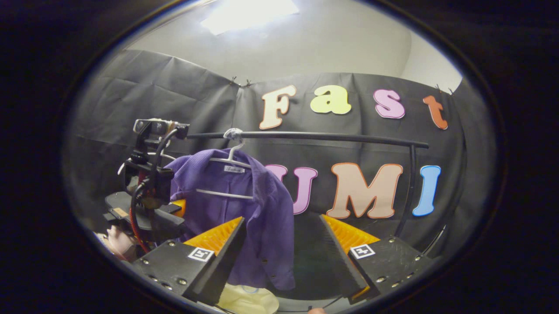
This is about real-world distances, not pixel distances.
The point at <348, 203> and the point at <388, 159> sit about 0.307m from each other.
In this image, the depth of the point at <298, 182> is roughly 0.699m.
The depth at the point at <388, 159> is 0.509m.
